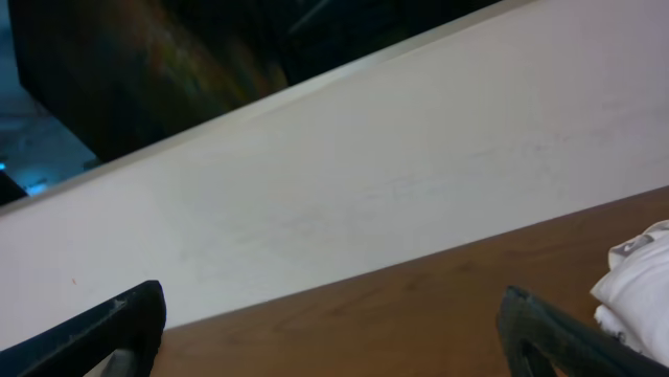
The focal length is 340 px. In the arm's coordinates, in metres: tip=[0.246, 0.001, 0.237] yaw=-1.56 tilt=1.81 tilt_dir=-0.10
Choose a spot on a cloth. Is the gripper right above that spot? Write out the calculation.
Cloth: pixel (630, 289)
Where the gripper would land: below the image
Offset right in the image ≈ 0.179 m
Offset up in the image ≈ 0.151 m
Image right, in the arm's axes = (cos(yaw), sin(yaw)) = (cos(-1.56), sin(-1.56)) = (0.011, -1.000)
Image up, in the arm's axes = (-sin(yaw), cos(yaw)) = (1.000, 0.011)
Move = offset right × image right + offset up × image up = 0.179 × (0.011, -1.000) + 0.151 × (1.000, 0.011) = (0.153, -0.177) m
Target = tip + move = (0.246, 0.001) + (0.153, -0.177) = (0.399, -0.176) m
Distance to move = √(0.153² + (-0.177)²) = 0.234 m
Lined up (within 0.02 m)? 0.234 ≥ 0.02, so no
